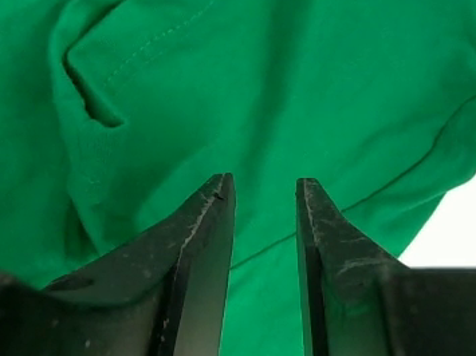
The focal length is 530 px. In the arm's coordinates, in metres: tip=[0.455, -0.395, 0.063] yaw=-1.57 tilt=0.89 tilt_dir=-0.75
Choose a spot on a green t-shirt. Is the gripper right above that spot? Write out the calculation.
Green t-shirt: pixel (129, 3)
Where the gripper would land: (204, 160)
Offset right in the image ≈ -0.026 m
Offset up in the image ≈ 0.051 m
Image right, in the arm's axes = (cos(yaw), sin(yaw)) = (cos(-1.57), sin(-1.57)) = (0.001, -1.000)
Image up, in the arm's axes = (-sin(yaw), cos(yaw)) = (1.000, 0.001)
Move = offset right * image right + offset up * image up = -0.026 * (0.001, -1.000) + 0.051 * (1.000, 0.001) = (0.051, 0.026) m
Goal = tip + move = (0.455, -0.395) + (0.051, 0.026) = (0.506, -0.369) m
Length of the move = sqrt(0.051^2 + 0.026^2) = 0.057 m
Lined up (within 0.02 m)? 0.057 >= 0.02, so no
